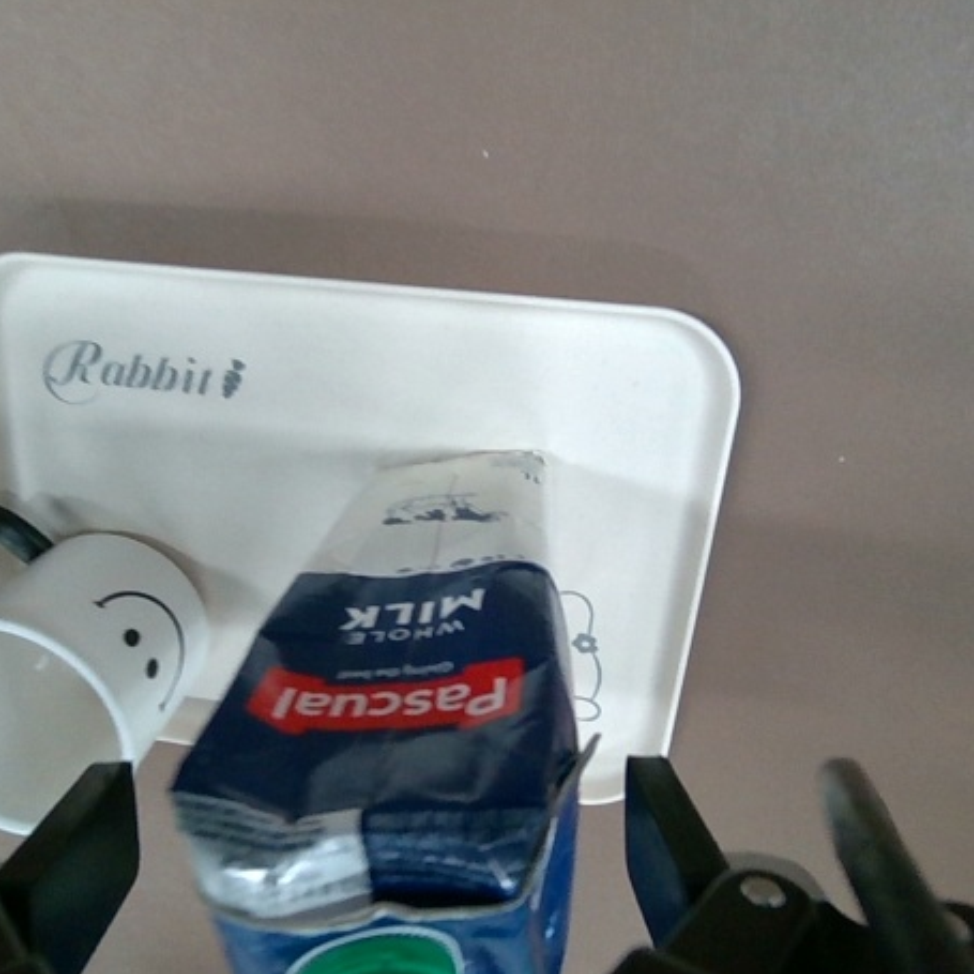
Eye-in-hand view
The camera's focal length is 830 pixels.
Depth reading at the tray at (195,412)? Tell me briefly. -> Approximately 33.4 cm.
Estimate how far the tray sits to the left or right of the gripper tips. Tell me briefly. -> Best guess: 8.4 cm to the left.
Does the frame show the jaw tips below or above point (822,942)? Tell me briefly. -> In the frame, the jaw tips are above point (822,942).
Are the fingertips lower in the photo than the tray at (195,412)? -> Yes.
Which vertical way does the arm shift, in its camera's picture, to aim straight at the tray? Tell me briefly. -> Looks like up.
